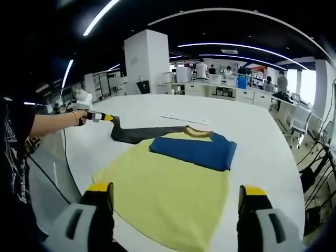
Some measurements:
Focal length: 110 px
<question>the depth at the thin white strip seen at (x=178, y=118)?</question>
<answer>~62.3 cm</answer>
<question>distance from camera to the white pillar seen at (x=147, y=60)?</question>
<answer>~239.8 cm</answer>
<question>How far from the camera would you say the white table seen at (x=251, y=142) is?</question>
<answer>~38.1 cm</answer>
<question>Can you measure the thin white strip seen at (x=178, y=118) to the dark grey sleeve seen at (x=140, y=133)?</question>
<answer>~23.8 cm</answer>
